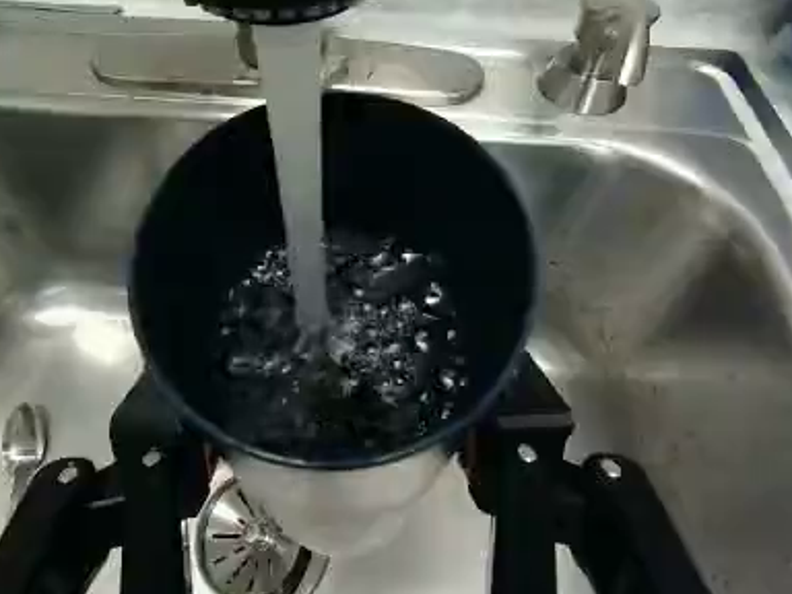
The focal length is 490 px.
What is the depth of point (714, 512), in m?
0.26
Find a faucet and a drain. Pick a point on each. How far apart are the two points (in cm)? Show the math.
Faucet: pixel (592, 71), depth ≈ 29.4 cm
Drain: pixel (258, 576), depth ≈ 35.6 cm
Gap across the image ≈ 40.2 cm
Depth gap = 35.6 - 29.4 = 6.2 cm
Distance = √(gap across the image² + depth gap²) = √(40.2² + 6.2²) = 40.7 cm
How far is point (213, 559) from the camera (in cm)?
36.4
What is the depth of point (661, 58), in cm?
34.5
